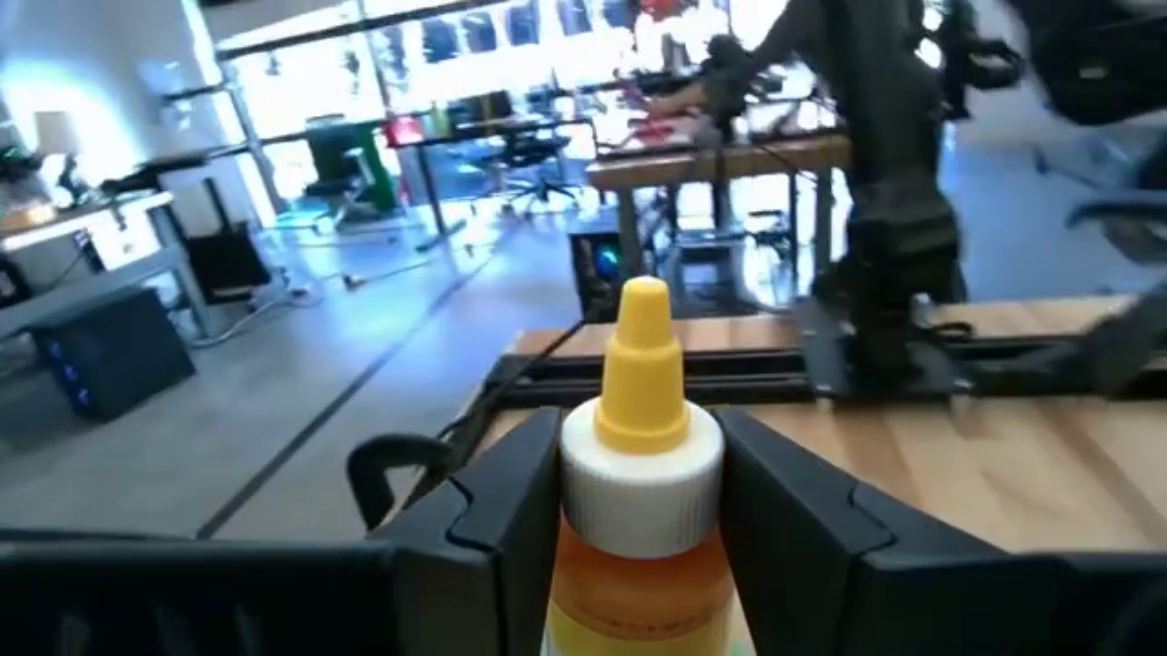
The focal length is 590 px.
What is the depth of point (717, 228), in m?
2.845
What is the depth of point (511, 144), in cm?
409.1
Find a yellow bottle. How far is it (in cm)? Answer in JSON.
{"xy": [642, 589], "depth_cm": 9.0}
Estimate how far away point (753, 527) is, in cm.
8.5
